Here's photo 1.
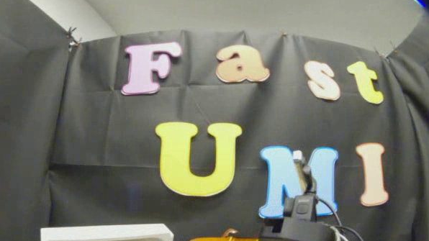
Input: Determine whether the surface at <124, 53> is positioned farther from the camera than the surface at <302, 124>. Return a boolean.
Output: True
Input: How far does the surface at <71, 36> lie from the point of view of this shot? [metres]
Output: 1.160 m.
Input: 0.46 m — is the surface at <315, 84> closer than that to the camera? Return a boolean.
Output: False
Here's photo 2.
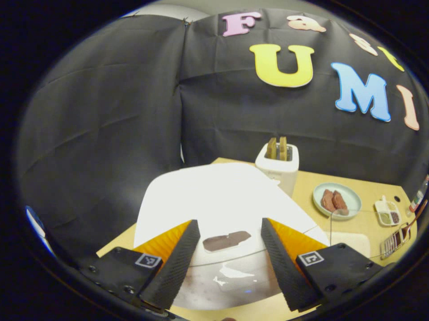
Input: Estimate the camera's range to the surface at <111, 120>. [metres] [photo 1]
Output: 0.964 m.
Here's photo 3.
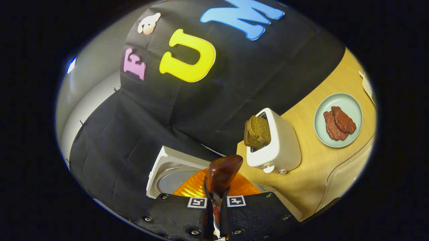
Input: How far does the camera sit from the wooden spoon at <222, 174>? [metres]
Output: 0.077 m.
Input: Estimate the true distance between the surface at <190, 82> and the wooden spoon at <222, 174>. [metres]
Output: 0.554 m.
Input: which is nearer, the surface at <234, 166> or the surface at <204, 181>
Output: The surface at <234, 166>.
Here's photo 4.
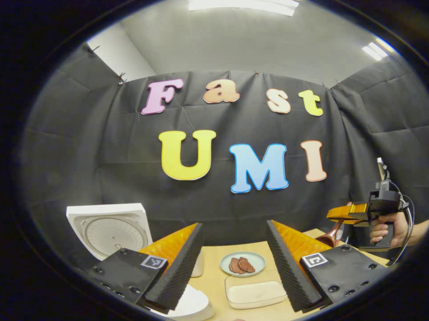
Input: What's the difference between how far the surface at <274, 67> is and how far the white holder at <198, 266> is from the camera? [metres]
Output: 1.314 m.
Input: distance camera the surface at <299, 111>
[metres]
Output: 0.835 m.
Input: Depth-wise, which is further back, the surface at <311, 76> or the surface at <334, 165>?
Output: The surface at <311, 76>.
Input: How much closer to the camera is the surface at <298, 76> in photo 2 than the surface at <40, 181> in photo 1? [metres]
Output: 0.238 m.
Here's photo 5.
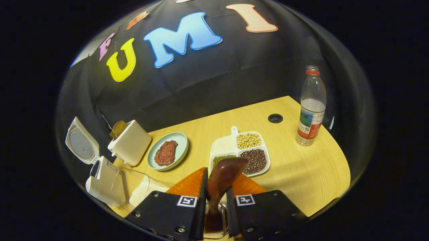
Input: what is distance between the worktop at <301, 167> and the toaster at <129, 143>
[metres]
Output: 0.642 m.
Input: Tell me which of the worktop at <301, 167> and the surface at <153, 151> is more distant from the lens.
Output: The surface at <153, 151>.
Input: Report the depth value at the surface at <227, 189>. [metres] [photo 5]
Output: 0.082 m.
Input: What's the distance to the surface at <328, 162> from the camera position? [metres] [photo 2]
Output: 0.569 m.
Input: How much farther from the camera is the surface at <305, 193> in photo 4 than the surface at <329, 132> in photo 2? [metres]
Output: 0.244 m.
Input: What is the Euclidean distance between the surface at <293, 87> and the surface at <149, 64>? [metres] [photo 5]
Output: 0.747 m.
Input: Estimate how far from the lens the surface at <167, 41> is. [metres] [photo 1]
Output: 1.209 m.
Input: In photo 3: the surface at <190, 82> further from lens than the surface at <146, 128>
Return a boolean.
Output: False
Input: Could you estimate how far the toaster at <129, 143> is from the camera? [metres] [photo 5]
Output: 0.378 m.
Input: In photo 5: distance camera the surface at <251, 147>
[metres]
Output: 0.268 m.
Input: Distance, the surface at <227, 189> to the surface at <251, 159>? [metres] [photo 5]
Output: 0.178 m.
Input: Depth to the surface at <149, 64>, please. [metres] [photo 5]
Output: 0.402 m.
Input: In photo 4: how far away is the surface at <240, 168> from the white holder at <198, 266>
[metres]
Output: 0.628 m.
